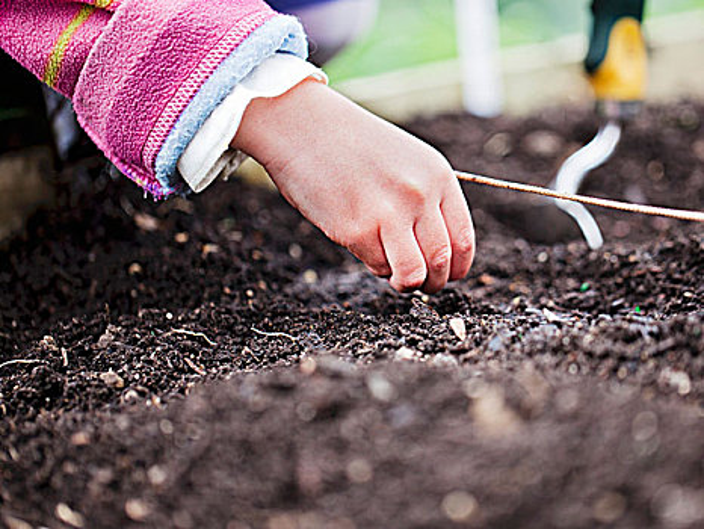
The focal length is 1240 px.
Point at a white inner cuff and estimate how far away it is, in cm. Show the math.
Position in the image: (230, 118)
Endpoints: (183, 179), (295, 56)
Span in the image = sqrt((295 - 183)^2 + (179 - 56)^2) = 166 px
Real span ≈ 6.4 cm
Distance from the camera = focal length * real span / span in the image = 1240 * 6.4 / 166 = 47.8 cm
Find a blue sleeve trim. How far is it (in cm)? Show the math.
Position in the image: (224, 85)
Endpoints: (154, 171), (292, 17)
Span in the image = sqrt((292 - 154)^2 + (171 - 17)^2) = 207 px
Real span ≈ 7.9 cm
Distance from the camera = focal length * real span / span in the image = 1240 * 7.9 / 207 = 47.3 cm
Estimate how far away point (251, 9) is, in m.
0.481
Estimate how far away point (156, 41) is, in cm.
47.1
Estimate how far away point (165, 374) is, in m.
0.484
